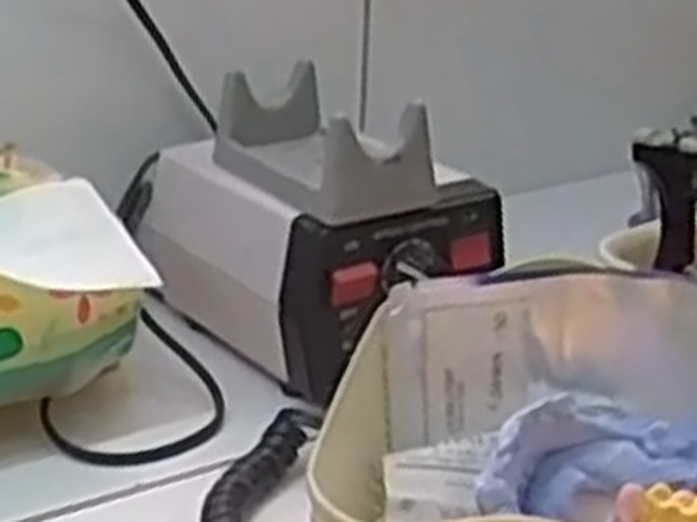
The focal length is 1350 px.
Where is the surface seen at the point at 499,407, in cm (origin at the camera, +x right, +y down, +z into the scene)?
(5.2, 5.1, 46.8)

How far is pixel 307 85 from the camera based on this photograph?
23.46 inches

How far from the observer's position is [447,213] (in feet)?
1.83

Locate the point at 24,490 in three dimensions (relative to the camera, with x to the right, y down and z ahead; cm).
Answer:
(-12.1, 8.6, 49.3)

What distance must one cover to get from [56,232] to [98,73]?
16.9 cm

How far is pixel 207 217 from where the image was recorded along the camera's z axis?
578mm

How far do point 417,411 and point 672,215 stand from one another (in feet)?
0.55

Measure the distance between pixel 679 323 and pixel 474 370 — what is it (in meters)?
0.07

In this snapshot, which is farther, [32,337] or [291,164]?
[291,164]

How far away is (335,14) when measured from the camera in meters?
0.72

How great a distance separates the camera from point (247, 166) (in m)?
0.57

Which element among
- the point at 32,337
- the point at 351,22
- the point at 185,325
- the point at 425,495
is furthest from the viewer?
the point at 351,22

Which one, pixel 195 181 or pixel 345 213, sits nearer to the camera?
pixel 345 213

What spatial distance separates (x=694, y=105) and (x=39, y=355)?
66.3 centimetres

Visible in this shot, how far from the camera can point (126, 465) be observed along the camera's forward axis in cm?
50.7

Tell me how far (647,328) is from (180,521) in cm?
17.0

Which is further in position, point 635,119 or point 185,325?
point 635,119

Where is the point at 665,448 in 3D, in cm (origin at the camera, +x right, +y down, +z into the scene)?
(10.1, 6.0, 43.7)

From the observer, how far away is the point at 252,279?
1.811ft

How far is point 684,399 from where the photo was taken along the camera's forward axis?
0.45m

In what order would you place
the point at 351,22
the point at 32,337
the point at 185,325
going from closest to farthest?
the point at 32,337
the point at 185,325
the point at 351,22

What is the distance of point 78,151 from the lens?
671 millimetres

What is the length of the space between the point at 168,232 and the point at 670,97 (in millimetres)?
542
